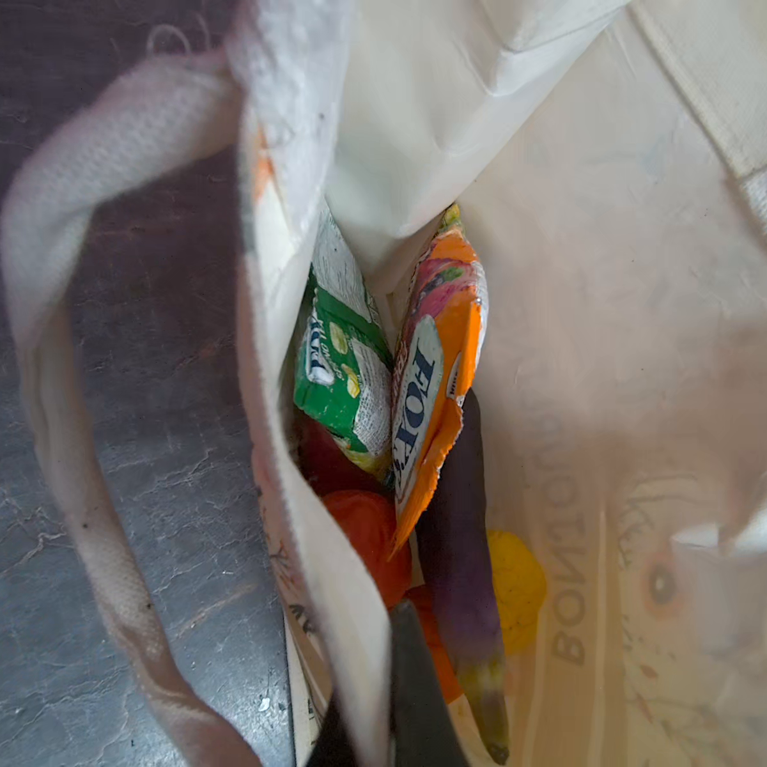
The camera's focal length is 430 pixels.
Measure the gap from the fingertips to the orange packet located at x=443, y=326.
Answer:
I estimate 10.2 centimeters.
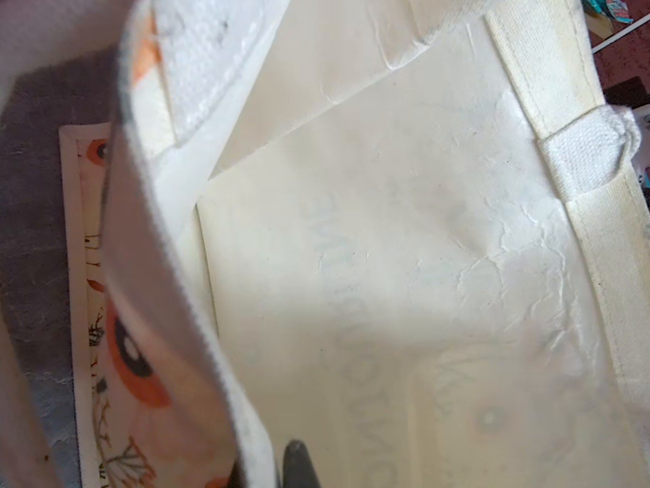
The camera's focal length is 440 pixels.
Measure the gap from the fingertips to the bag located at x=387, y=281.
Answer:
I estimate 19.8 centimeters.
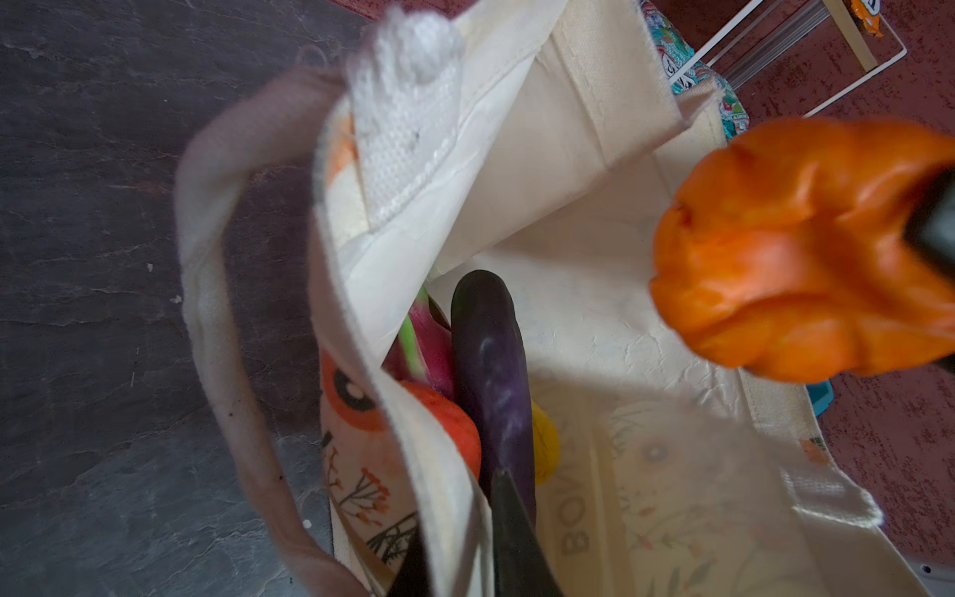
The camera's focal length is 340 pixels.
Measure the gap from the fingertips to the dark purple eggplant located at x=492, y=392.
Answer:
I estimate 11.3 centimeters.
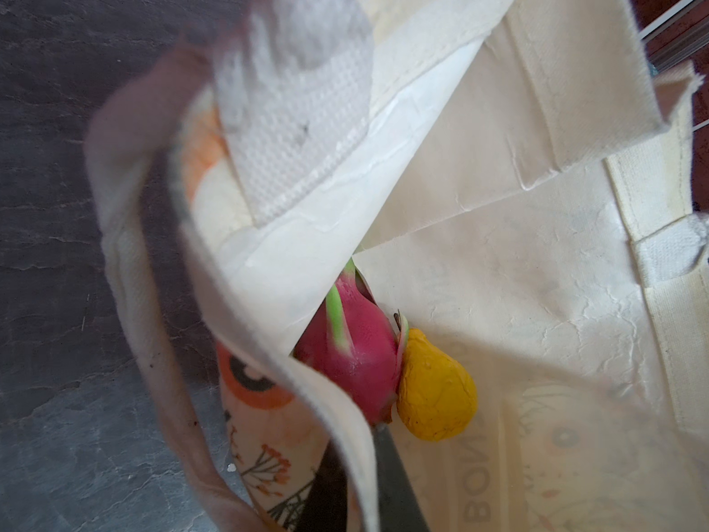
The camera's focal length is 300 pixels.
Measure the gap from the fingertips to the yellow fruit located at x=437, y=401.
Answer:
I estimate 15.7 centimeters.
